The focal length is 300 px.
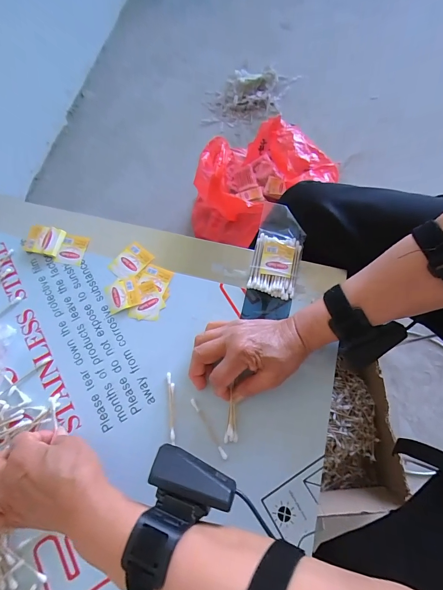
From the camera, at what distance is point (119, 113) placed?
1120mm

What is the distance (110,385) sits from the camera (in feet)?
1.181

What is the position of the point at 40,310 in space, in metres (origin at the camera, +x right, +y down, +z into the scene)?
(-0.237, 0.020, 0.390)

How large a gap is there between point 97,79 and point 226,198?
35.97 inches

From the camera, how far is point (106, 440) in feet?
1.108

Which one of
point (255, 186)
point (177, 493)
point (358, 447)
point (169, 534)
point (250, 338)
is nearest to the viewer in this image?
point (169, 534)

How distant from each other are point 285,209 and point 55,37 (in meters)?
1.327

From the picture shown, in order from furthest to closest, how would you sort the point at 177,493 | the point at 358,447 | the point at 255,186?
the point at 255,186
the point at 358,447
the point at 177,493

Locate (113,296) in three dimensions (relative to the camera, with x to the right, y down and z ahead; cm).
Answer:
(-14.1, 0.2, 39.0)

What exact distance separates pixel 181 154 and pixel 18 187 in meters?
0.550

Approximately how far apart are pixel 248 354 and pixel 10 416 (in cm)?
28.6

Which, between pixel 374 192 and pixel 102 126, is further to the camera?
pixel 102 126

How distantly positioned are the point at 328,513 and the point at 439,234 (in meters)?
0.585

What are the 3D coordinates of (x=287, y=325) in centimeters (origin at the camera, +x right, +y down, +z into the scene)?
(7.4, 3.5, 33.7)

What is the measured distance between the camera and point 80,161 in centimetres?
107.0

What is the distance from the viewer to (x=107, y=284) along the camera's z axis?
0.396 m

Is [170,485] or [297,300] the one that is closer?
[170,485]

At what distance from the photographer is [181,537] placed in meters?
0.212

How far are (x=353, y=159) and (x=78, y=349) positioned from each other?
1022mm

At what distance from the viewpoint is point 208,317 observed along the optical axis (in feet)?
1.263

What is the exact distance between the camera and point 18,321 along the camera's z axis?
38.3cm

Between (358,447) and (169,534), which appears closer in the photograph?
(169,534)

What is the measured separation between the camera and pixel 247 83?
1.071 metres
